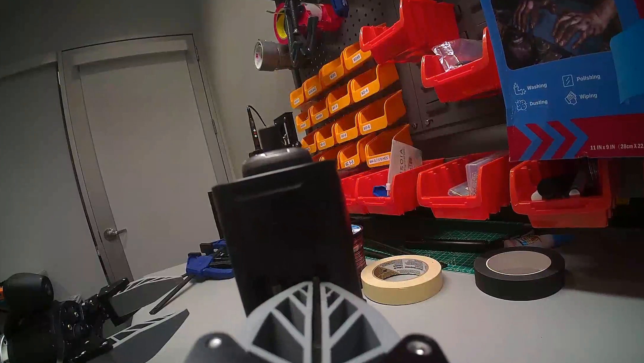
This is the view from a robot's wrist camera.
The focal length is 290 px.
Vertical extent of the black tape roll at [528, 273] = 1.0 in
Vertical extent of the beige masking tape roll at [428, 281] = 1.0 in
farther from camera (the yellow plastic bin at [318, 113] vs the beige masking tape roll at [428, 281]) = the yellow plastic bin
